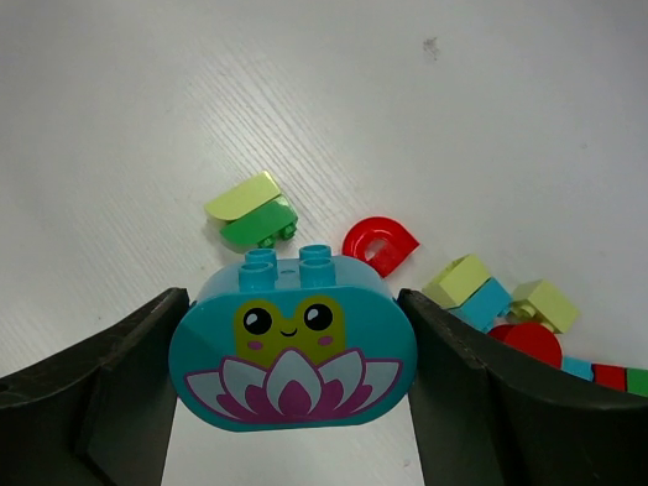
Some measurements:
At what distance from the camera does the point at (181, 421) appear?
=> About 30.1 cm.
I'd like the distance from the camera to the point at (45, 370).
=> About 8.3 cm.
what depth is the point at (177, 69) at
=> About 35.0 cm.
